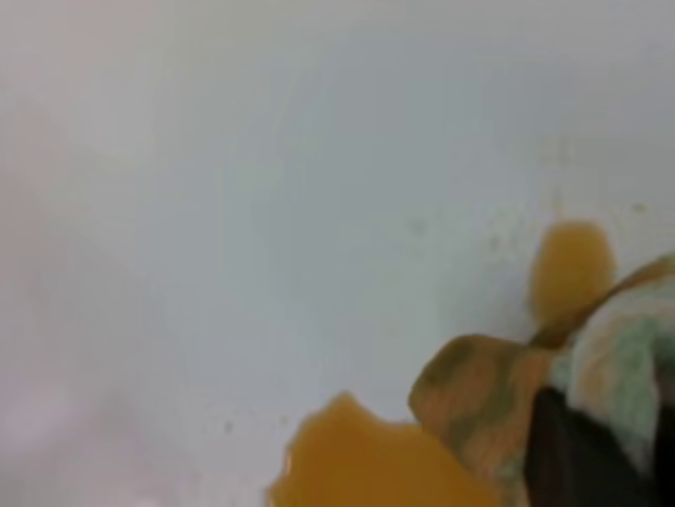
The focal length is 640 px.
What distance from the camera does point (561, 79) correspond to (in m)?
0.184

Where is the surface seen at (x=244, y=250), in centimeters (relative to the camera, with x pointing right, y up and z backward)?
(-2.7, 0.7, -20.8)

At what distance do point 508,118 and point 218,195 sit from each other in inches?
3.73

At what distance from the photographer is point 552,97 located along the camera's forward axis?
184mm

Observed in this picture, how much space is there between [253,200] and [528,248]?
0.286ft

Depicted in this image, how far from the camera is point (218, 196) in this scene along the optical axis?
0.702 ft

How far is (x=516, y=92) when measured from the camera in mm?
188

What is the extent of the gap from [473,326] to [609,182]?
0.176 feet

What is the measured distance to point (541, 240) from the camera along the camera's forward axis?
0.179 meters

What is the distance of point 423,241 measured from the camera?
7.47 inches

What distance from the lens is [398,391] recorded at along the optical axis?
0.185 meters

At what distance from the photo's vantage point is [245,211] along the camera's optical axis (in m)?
0.210

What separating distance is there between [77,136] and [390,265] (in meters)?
0.130

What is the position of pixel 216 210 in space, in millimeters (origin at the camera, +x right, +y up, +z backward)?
(-36, 20, -213)

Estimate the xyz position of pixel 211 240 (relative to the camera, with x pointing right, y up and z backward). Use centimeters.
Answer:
(-3.8, 1.1, -21.2)

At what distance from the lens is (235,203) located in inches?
8.32

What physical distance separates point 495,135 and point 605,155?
30 millimetres

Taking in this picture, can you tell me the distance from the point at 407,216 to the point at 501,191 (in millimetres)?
28
